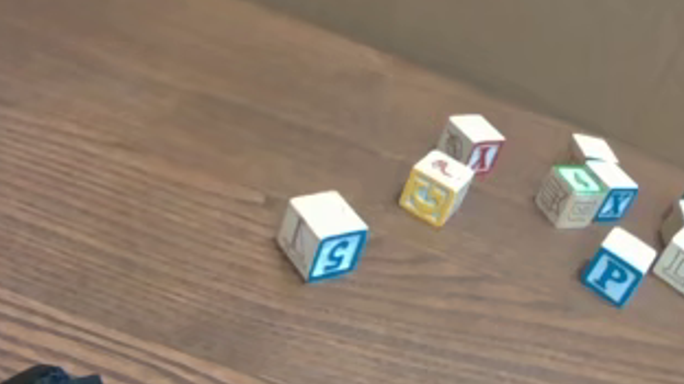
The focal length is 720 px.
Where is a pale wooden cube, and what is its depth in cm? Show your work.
Position in the image: (323, 235)
Opposite edges: (292, 198), (350, 270)
Size in pixels = √((350 - 292)² + (270 - 198)²) = 92 px
Real size ≈ 4.6 cm
Depth = focal length × real size / size in pixels = 720 × 4.6 / 92 = 36.0 cm
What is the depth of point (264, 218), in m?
0.381
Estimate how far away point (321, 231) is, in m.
0.343
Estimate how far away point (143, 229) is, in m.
0.343
